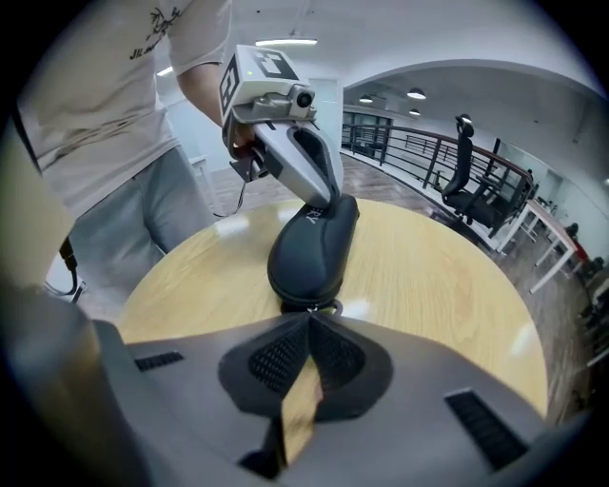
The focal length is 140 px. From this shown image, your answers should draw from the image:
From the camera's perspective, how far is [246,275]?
16.1 centimetres

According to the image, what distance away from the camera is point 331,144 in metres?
0.153

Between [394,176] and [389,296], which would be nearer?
[389,296]

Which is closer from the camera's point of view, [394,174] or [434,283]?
[434,283]

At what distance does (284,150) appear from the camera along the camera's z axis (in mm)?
115

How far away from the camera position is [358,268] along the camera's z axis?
16.6cm

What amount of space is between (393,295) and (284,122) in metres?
0.218

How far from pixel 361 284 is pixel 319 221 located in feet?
0.276

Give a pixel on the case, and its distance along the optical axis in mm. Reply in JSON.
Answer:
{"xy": [309, 248], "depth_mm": 120}

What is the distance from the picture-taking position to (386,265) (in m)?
0.165

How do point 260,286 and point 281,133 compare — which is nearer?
point 281,133

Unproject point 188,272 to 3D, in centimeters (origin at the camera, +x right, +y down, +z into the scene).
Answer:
(-16.8, 4.5, 16.5)

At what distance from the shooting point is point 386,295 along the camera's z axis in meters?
0.137

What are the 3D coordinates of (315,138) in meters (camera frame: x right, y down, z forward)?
(0.008, -0.116, 0.143)

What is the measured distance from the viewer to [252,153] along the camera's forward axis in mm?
155

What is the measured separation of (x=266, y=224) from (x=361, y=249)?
0.152 metres

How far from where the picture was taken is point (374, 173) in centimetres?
269.1

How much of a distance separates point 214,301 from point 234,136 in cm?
18.8
